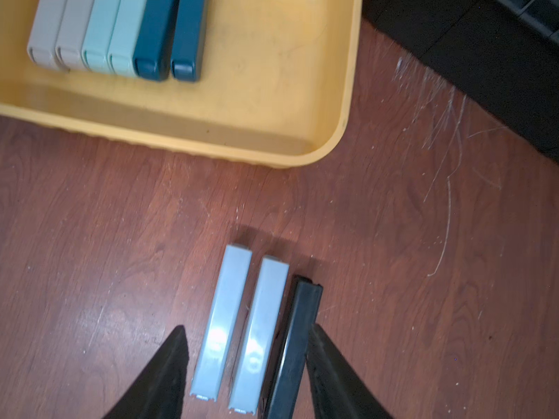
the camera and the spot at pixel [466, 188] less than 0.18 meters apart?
No
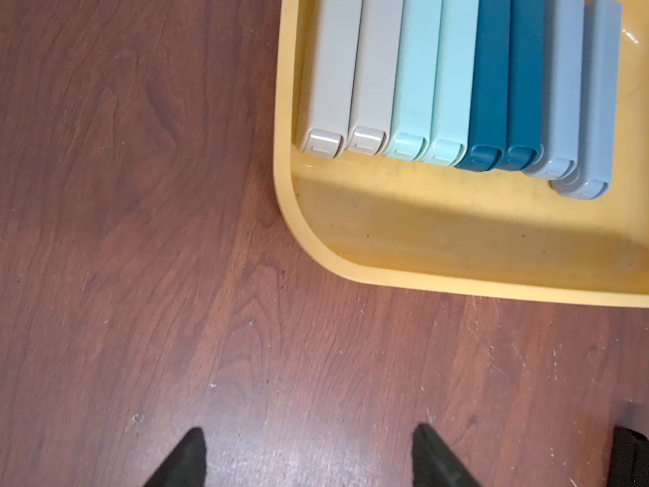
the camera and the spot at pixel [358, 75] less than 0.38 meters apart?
Yes
